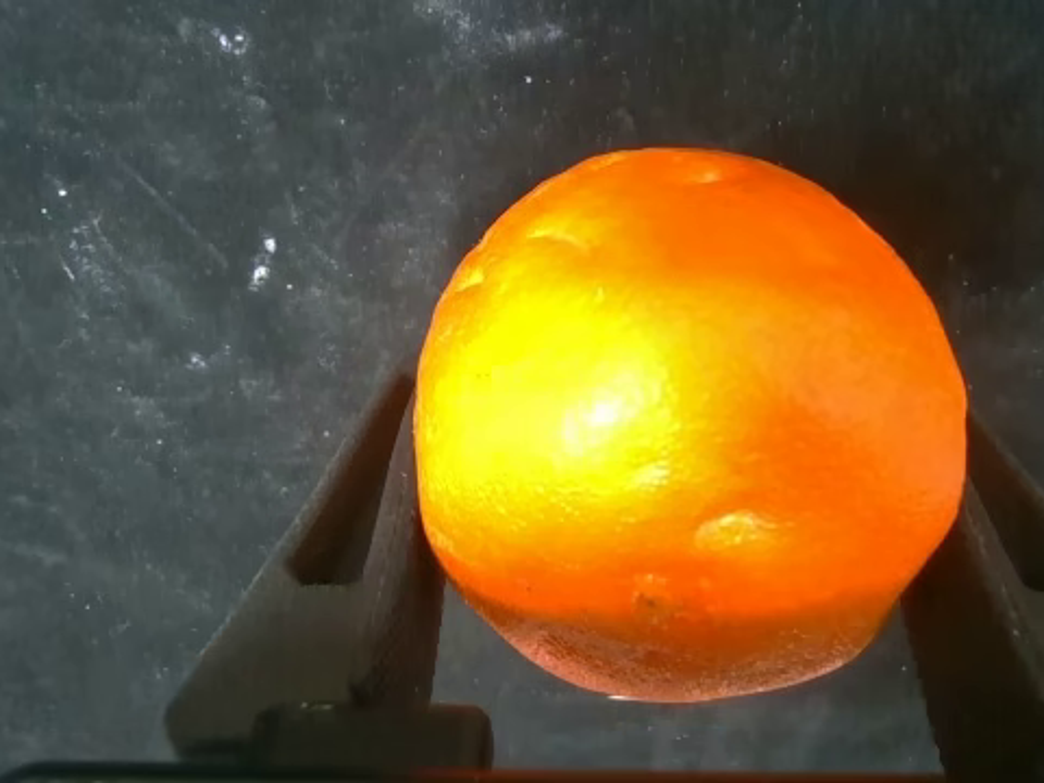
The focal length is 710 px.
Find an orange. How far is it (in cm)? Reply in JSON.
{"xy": [692, 392], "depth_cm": 6.6}
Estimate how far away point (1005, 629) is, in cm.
7.5
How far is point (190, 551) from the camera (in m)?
0.155
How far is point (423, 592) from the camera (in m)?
0.089
